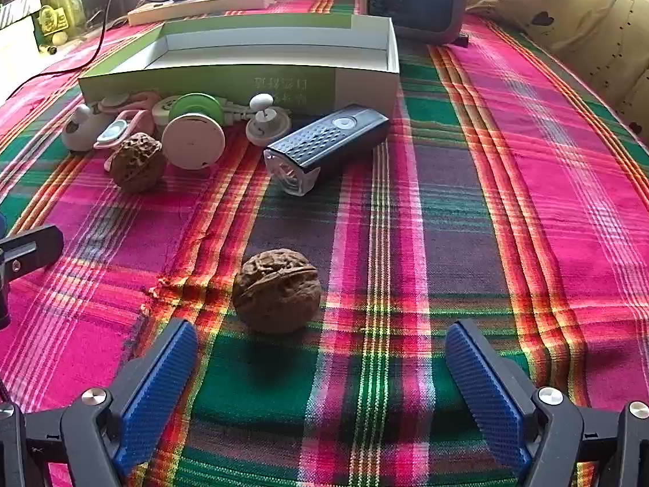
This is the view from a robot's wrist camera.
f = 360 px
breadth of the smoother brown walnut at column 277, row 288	1.1 inches
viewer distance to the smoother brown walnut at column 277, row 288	4.3 inches
